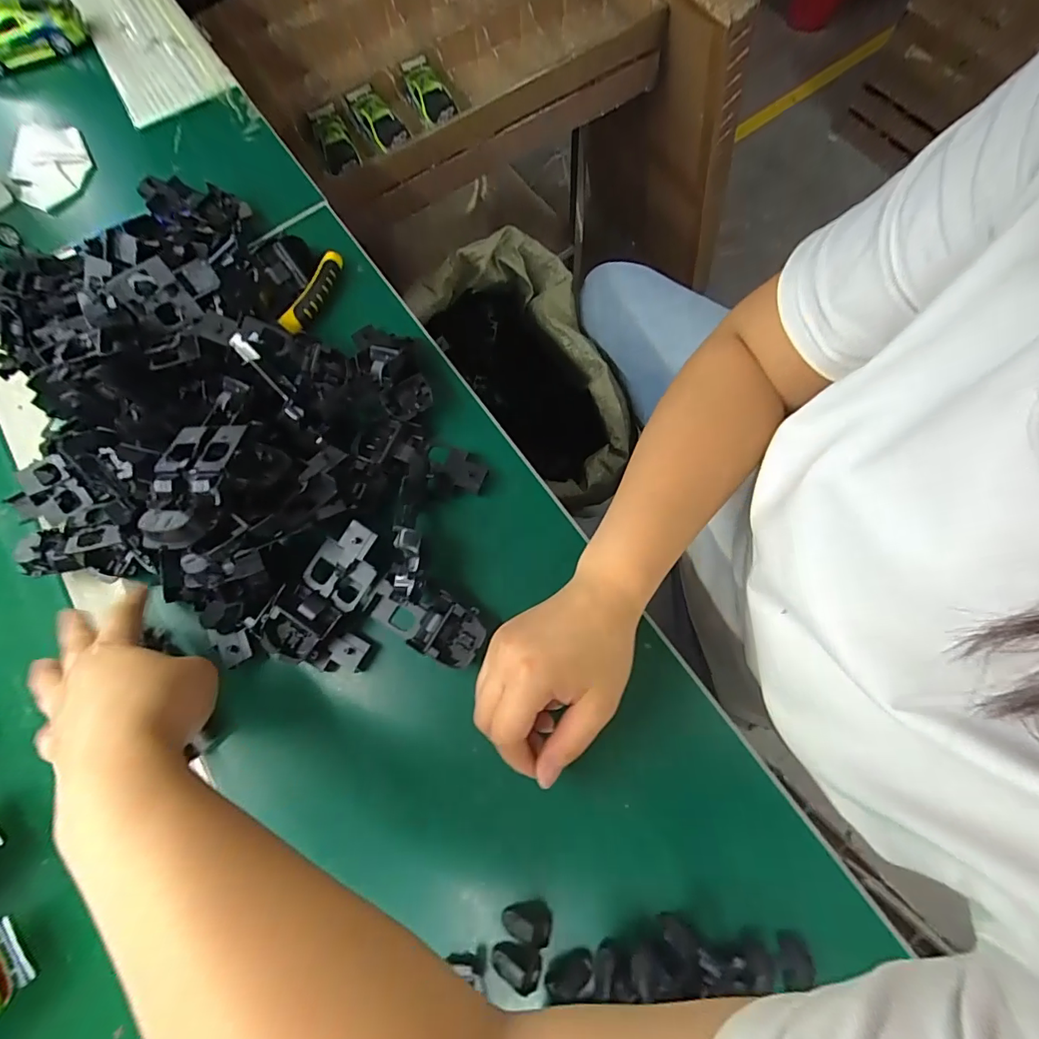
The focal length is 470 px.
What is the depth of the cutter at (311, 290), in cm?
40.4
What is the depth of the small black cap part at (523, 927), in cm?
27.7
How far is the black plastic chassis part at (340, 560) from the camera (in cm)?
32.6
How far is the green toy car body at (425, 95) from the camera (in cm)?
69.2
